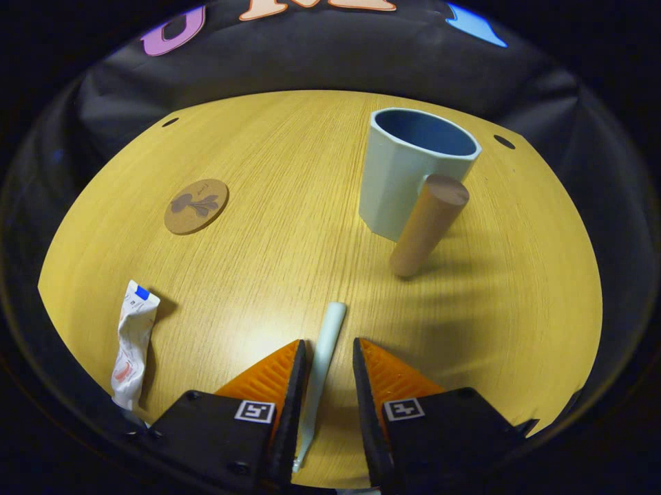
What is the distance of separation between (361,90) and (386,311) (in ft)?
1.91

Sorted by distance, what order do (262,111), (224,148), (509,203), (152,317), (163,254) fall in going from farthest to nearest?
(262,111) > (224,148) > (509,203) > (163,254) > (152,317)

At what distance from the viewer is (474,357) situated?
133mm

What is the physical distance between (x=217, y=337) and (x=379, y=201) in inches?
6.98

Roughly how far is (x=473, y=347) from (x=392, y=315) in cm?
8.3

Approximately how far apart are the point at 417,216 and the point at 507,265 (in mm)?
164

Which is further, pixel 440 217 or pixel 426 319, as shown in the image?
pixel 426 319

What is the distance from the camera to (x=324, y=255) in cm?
18.5

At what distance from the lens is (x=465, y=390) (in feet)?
0.20

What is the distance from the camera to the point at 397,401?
64mm

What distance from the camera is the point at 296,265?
18.1cm

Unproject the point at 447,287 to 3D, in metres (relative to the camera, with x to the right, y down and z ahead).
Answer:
(0.101, 0.038, 0.167)

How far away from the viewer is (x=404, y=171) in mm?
123

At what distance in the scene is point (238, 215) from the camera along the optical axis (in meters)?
0.21

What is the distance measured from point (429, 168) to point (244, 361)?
7.80 inches

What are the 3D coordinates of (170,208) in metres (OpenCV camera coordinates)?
(-0.199, -0.057, 0.218)

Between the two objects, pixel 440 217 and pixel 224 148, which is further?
pixel 224 148

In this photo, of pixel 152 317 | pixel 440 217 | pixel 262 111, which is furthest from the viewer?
pixel 262 111

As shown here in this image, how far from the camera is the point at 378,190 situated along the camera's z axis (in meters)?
0.15

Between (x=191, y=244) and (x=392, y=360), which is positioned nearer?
(x=392, y=360)

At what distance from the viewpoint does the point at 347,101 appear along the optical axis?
1.209 ft

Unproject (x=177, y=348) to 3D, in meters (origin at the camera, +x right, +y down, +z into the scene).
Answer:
(-0.136, 0.100, 0.140)

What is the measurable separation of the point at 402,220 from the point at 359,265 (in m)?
0.06
